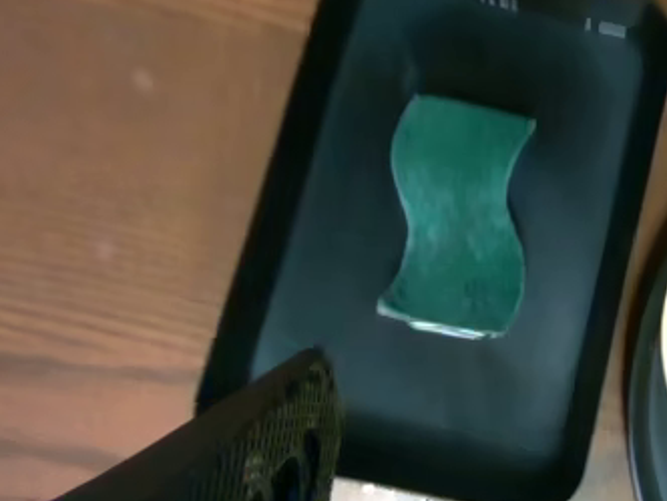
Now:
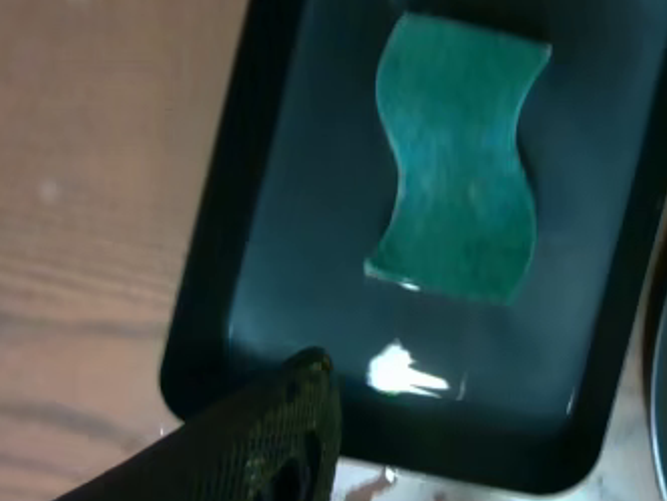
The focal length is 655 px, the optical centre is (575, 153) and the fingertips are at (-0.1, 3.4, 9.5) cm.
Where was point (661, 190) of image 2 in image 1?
[629, 237]
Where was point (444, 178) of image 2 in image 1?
[446, 229]
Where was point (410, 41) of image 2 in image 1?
[420, 117]
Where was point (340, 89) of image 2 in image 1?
[357, 160]
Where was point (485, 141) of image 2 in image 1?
[481, 198]
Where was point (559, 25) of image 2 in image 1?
[542, 104]
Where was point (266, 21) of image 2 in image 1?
[302, 103]
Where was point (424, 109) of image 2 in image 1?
[431, 172]
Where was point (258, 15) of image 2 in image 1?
[297, 100]
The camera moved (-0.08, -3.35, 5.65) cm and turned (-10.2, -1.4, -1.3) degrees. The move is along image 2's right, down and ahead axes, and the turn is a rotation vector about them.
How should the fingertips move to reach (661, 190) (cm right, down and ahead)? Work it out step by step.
In image 1: (629, 237)
Lens distortion: small
Without the rotation = (629, 237) rotated by (10.2, 1.4, 1.3) degrees = (644, 121)
Disparity in y = 121 - 190 = -69 px
Pixels from centre = 121 - 153 = -32 px
Depth = (focal length × move down - pixels from centre × move ahead) / disparity = (655 × (-3.35) - (-32) × 5.65) / (-69) = (-2194.25 - (-180.8)) / (-69) = -2013.45 / (-69) = 29.2 cm
Right of the camera = (x - centre x) × depth / focal length = (661 - 575) × 29.2 / 655 = 3.8 cm
Down from the camera = (y - centre y) × depth / focal length = (190 - 153) × 29.2 / 655 = 1.6 cm
Offset = (right, down, depth) - fingertips = (3.8, 1.6, 29.2) - (-0.1, 3.4, 9.5) = (3.9, -1.8, 19.7) cm
Between the fingers? no
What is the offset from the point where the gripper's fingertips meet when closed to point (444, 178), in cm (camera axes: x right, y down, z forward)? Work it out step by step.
In image 1: (446, 229)
Lens distortion: small
Without the rotation = (446, 229) rotated by (10.2, 1.4, 1.3) degrees = (463, 109)
Disparity in y = 109 - 178 = -69 px
Pixels from centre = 109 - 153 = -44 px
Depth = (focal length × move down - pixels from centre × move ahead) / disparity = (655 × (-3.35) - (-44) × 5.65) / (-69) = (-2194.25 - (-248.6)) / (-69) = -1945.65 / (-69) = 28.2 cm
Right of the camera = (x - centre x) × depth / focal length = (444 - 575) × 28.2 / 655 = -5.6 cm
Down from the camera = (y - centre y) × depth / focal length = (178 - 153) × 28.2 / 655 = 1.1 cm
Offset = (right, down, depth) - fingertips = (-5.6, 1.1, 28.2) - (-0.1, 3.4, 9.5) = (-5.5, -2.3, 18.7) cm
Between the fingers? no
